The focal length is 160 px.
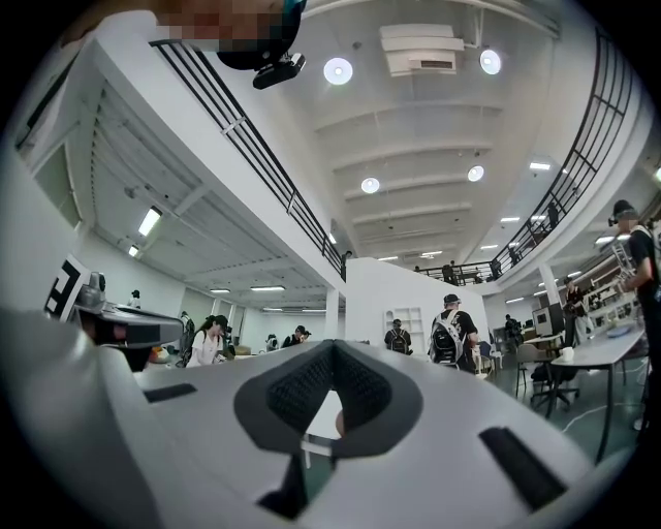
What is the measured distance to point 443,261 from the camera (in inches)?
342.30

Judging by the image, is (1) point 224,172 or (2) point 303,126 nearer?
(1) point 224,172

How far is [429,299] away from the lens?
4.020 metres

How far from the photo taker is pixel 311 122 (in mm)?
3585

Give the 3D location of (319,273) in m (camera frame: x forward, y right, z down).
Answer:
(3.324, -0.274, 0.179)

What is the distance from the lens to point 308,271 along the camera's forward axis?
319.2 centimetres

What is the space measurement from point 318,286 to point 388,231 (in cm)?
518.8

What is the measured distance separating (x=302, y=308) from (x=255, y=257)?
4.605 meters

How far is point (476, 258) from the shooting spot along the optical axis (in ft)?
25.169

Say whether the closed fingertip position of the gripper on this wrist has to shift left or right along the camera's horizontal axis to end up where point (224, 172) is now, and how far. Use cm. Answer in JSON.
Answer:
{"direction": "left", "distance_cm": 113.5}

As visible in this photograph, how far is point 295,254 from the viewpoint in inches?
102.11

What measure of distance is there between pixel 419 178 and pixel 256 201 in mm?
6082

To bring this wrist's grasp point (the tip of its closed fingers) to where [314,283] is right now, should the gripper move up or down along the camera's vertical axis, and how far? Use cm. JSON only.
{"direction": "down", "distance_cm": 52.1}

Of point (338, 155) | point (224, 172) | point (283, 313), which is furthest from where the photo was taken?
point (283, 313)

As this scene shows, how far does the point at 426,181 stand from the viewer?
5066 millimetres

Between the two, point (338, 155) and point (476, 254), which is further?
point (476, 254)

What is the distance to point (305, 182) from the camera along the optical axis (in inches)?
150.44

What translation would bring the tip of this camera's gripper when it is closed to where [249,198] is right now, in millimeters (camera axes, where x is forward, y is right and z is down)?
(1554, -985, -843)

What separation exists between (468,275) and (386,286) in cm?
419.6

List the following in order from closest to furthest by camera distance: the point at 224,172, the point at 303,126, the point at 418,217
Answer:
the point at 224,172
the point at 303,126
the point at 418,217

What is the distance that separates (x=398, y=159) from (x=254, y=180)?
199.64 inches

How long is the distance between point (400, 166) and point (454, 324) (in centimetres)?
561.1

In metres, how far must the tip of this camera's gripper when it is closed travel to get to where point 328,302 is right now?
4.102

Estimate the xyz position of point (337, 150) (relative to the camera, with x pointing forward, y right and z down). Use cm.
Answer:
(445.8, 15.6, -376.3)

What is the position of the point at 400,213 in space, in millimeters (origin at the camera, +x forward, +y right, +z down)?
(6703, 3130, -2386)

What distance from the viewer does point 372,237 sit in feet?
27.574

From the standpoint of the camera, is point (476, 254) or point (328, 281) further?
point (476, 254)
